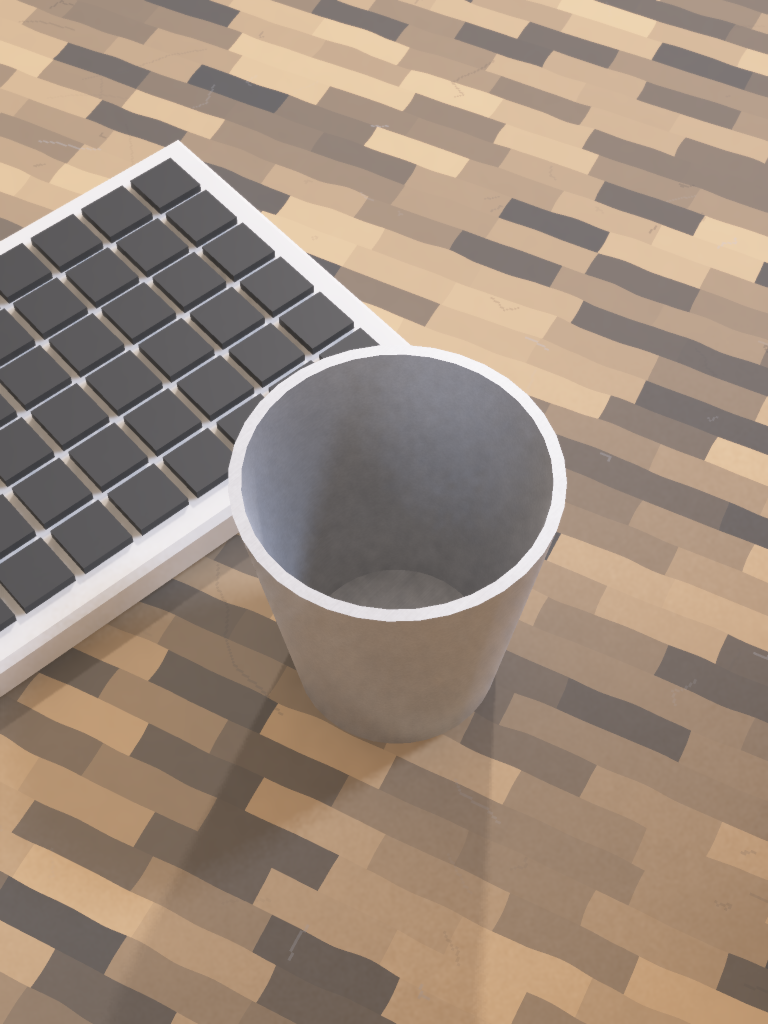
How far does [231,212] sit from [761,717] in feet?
0.736

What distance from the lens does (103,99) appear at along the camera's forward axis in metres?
0.566

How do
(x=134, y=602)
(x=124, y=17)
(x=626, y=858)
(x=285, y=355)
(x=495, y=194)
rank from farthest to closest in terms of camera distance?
(x=124, y=17)
(x=495, y=194)
(x=285, y=355)
(x=134, y=602)
(x=626, y=858)

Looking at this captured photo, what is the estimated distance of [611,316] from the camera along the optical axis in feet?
1.670

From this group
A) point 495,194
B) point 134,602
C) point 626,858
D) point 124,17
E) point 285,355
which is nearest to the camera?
point 626,858

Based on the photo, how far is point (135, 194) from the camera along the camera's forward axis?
1.707ft

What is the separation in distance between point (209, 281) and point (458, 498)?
122 mm

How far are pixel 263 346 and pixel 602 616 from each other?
0.127 m

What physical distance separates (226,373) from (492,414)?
109 mm

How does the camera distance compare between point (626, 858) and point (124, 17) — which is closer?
point (626, 858)

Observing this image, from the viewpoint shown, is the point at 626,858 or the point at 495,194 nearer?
the point at 626,858

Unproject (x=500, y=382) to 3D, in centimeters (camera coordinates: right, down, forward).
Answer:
(2.8, -3.1, 38.8)

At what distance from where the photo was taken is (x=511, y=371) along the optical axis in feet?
1.630

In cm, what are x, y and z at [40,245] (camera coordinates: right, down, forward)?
(-10.6, -8.2, 50.4)

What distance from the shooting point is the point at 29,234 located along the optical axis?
51.1 centimetres

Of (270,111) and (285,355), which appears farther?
(270,111)

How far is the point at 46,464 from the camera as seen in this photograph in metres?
0.461

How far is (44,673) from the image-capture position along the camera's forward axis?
0.439m

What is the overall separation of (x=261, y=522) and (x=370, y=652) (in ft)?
0.149

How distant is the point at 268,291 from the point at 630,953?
0.725ft

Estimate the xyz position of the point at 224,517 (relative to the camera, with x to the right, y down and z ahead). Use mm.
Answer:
(-44, 2, 452)

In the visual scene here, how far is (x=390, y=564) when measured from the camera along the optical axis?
1.478 ft

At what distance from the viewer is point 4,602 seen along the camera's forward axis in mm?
435
